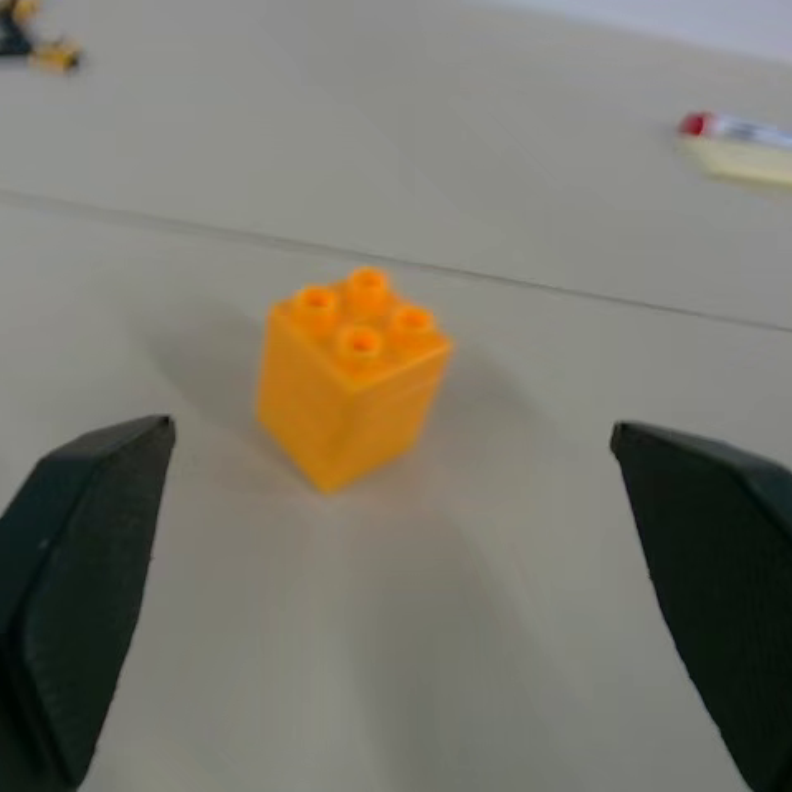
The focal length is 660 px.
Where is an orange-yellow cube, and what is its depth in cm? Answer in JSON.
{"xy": [356, 357], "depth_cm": 15.0}
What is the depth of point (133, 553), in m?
0.082
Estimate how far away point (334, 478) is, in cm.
16.6
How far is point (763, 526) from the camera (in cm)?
6.8
